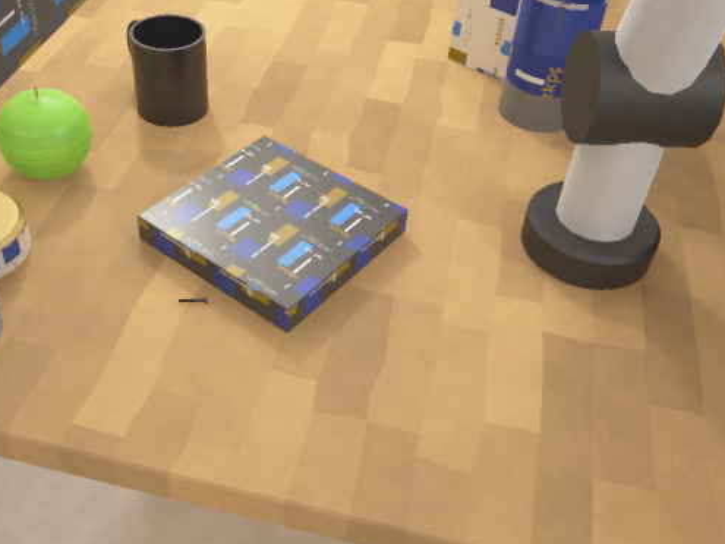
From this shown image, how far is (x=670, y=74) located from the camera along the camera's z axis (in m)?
0.566

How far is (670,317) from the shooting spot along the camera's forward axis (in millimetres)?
673

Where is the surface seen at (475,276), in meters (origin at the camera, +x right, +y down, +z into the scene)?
(0.090, 0.003, 0.688)

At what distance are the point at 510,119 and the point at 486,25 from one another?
0.112 m

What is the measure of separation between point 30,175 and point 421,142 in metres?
0.359

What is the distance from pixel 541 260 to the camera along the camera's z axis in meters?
0.691

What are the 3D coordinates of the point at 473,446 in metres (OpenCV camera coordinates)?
(0.073, 0.114, 0.568)

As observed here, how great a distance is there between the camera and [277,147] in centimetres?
75.0

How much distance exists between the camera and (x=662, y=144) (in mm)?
618

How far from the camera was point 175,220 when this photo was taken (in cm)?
66.7

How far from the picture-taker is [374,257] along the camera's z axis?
2.265ft

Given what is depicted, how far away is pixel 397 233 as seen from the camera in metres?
0.708
